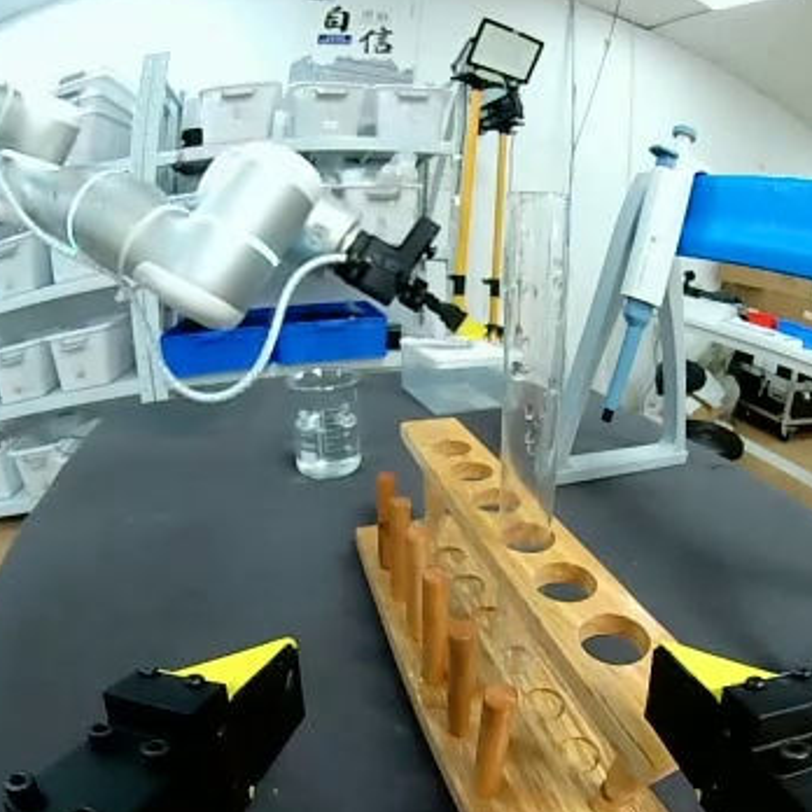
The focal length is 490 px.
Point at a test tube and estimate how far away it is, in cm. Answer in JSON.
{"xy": [540, 215], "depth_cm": 13.2}
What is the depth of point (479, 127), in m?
1.743
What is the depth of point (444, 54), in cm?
176.4
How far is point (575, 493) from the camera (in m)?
0.407
